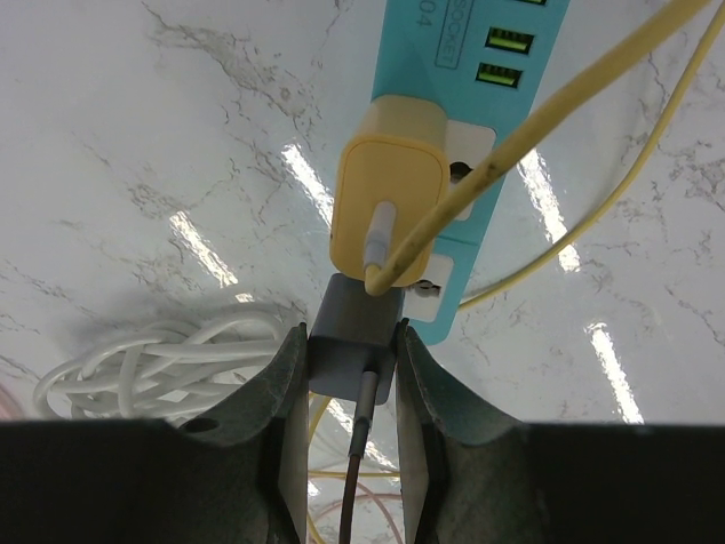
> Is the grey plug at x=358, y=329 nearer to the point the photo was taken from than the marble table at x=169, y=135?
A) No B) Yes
B)
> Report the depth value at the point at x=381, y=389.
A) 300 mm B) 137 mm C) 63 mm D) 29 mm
B)
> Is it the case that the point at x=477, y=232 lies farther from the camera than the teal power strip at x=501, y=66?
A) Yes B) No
A)
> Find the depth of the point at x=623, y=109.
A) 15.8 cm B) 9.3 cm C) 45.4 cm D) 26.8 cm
A)
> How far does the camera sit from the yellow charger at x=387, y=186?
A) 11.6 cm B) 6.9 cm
A)
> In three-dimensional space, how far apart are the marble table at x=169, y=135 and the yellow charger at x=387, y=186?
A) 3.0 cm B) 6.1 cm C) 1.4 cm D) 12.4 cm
D)
